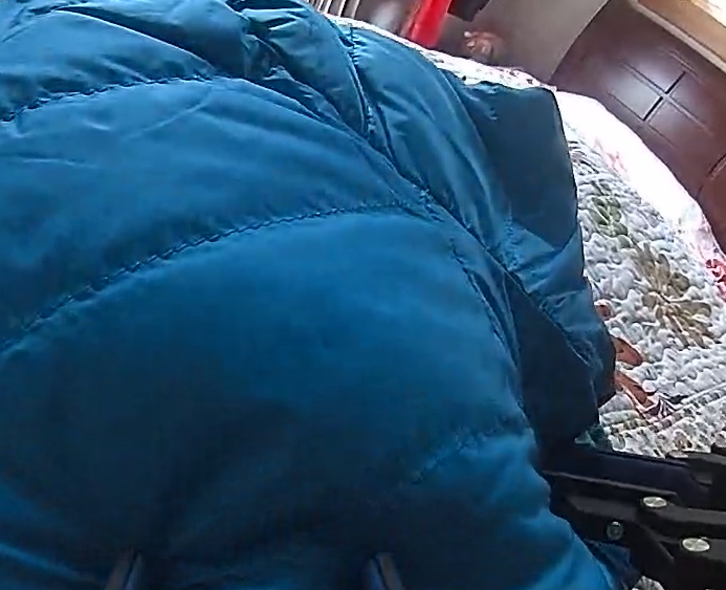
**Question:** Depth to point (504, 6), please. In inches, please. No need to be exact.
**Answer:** 102 inches

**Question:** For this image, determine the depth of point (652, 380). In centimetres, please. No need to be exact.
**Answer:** 49 centimetres

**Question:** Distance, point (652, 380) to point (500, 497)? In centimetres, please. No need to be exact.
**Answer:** 42 centimetres

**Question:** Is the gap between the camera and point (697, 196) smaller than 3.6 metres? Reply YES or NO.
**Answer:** YES

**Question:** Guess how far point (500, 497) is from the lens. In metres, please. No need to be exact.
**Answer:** 0.13 metres

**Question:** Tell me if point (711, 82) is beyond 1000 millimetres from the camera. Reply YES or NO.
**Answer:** YES

